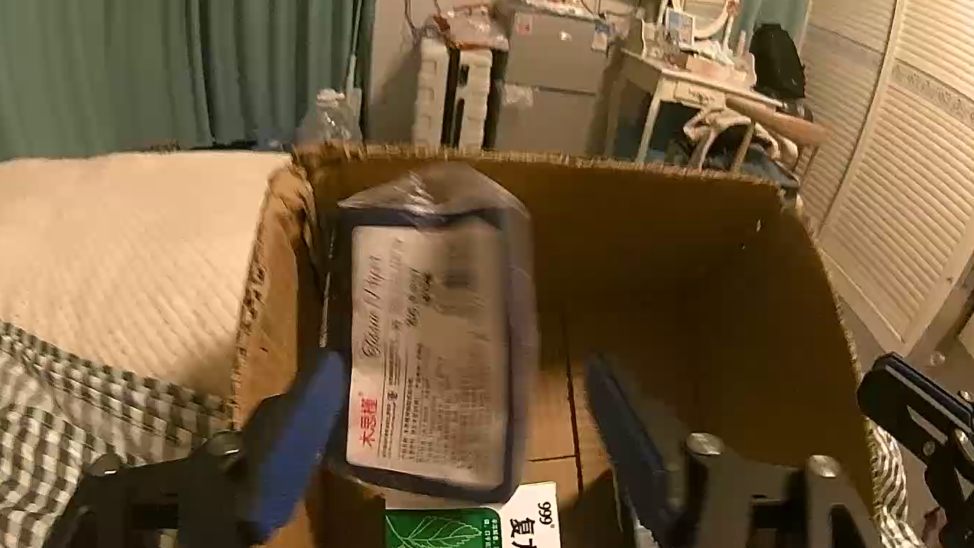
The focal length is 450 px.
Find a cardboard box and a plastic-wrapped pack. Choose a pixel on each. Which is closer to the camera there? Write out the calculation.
Cardboard box: pixel (661, 253), depth: about 24.3 cm
Plastic-wrapped pack: pixel (433, 325), depth: about 17.1 cm
Compare the depths: 17.1 < 24.3
Answer: plastic-wrapped pack
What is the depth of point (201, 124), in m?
1.825
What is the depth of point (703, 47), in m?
1.653
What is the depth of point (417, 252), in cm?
17.2
